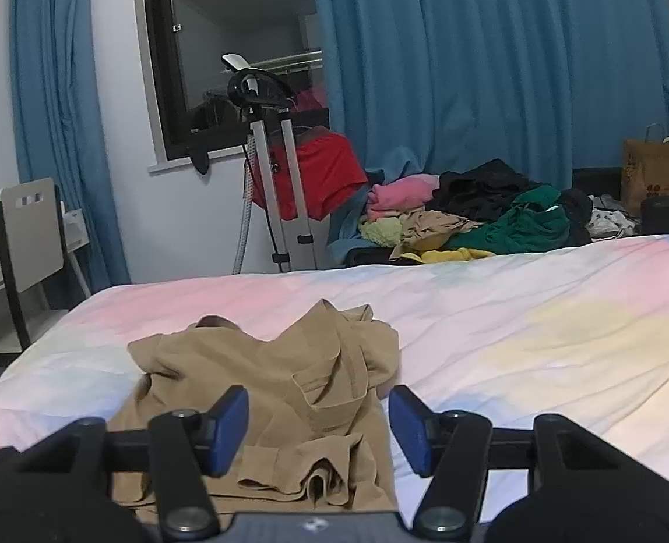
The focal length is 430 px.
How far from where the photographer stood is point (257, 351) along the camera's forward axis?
1.360ft

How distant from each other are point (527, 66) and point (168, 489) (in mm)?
1809

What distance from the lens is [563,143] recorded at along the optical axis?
1.51 meters

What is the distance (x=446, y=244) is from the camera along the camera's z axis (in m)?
1.26

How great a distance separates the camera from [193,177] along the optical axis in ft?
5.87

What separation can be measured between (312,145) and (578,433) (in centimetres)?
134.7

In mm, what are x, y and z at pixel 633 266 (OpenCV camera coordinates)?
(452, -13, 544)

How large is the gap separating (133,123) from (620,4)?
223.4 centimetres

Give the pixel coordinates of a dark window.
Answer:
[228, 35]

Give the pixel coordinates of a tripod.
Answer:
(275, 176)

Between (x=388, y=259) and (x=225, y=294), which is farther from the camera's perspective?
(x=388, y=259)

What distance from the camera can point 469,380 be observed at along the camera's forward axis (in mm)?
395

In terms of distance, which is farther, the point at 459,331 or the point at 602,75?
the point at 602,75

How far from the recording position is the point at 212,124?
1.84 m

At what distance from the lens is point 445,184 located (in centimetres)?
140.7

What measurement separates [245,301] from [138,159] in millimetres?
1493

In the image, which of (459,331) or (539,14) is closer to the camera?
(459,331)

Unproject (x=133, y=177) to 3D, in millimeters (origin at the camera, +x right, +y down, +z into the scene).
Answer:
(-919, -445, 1815)

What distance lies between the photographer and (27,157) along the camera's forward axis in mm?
1688
